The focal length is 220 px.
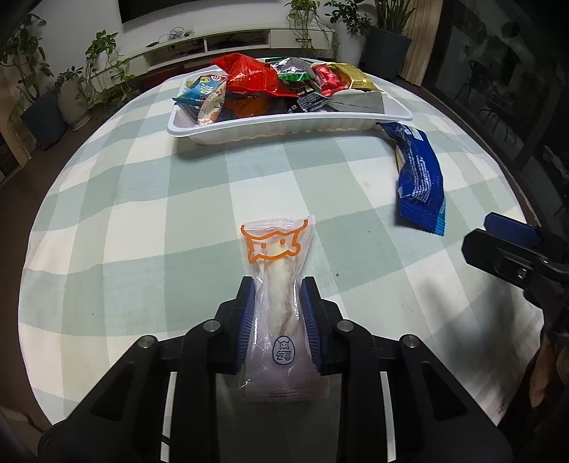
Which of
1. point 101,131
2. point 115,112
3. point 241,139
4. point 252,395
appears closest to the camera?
point 252,395

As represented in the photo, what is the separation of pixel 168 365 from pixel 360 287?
4.55 inches

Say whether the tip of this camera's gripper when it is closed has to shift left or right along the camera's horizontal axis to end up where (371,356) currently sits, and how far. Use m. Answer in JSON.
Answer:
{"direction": "right", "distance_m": 0.031}

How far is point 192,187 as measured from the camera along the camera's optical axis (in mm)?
170

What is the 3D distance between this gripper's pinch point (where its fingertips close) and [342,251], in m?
0.050

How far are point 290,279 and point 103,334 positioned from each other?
0.135m

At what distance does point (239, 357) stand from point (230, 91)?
0.219 m

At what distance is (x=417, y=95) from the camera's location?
4.846ft

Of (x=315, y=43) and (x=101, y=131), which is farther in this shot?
(x=315, y=43)

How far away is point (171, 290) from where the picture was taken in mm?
125

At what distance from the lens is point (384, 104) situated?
0.781ft

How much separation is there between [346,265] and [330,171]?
0.282 ft

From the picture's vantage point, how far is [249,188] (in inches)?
6.70

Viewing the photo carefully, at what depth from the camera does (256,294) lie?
0.120 meters

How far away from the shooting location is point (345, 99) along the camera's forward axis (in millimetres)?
214

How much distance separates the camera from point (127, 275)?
0.127 metres

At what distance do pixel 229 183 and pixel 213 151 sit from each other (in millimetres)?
48

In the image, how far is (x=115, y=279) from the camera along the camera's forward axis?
12.4cm

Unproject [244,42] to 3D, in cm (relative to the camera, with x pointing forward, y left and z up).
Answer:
(130.9, 27.3, 153.7)

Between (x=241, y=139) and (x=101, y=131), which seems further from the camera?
(x=101, y=131)

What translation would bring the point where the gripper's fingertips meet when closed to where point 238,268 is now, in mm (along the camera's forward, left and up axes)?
(5, 24, 10)

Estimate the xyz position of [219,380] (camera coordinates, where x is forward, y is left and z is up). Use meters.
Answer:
(0.098, 0.032, -0.084)

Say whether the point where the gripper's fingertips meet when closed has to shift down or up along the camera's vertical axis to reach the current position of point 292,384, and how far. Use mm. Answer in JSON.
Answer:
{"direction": "down", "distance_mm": 45}

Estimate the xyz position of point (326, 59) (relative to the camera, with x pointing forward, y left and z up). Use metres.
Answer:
(1.434, -0.414, 1.444)

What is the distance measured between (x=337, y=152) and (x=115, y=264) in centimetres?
21.5

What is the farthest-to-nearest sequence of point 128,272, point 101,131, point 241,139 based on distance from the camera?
point 101,131
point 241,139
point 128,272

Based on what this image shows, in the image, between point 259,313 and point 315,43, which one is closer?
point 259,313
